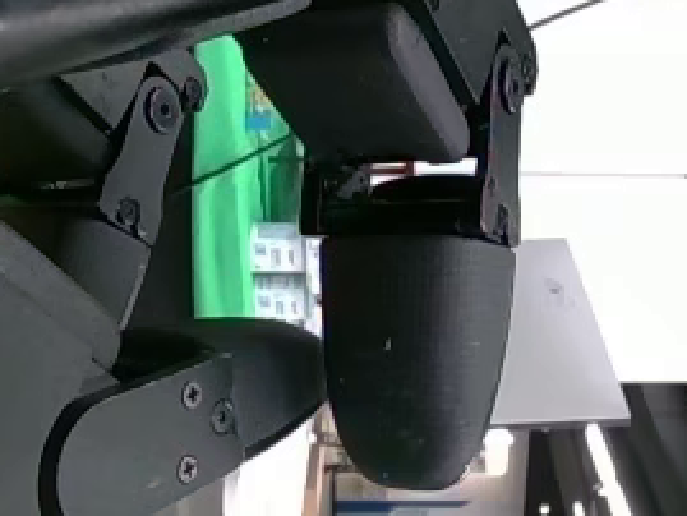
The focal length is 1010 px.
* **the surface at (560, 42) range from camera:** 2.24 metres
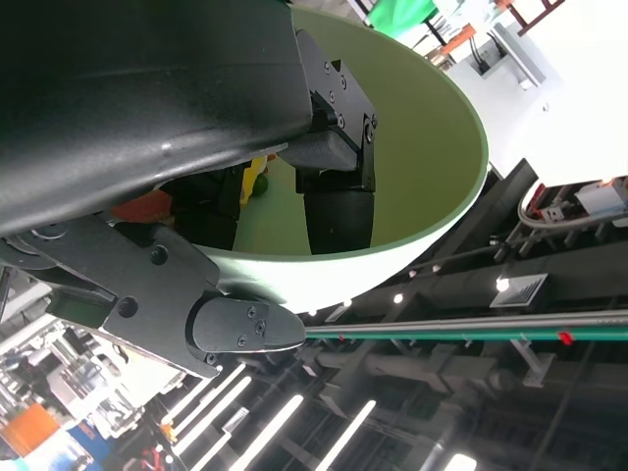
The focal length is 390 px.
* **the surface at (65, 66) range from camera:** 0.05 metres
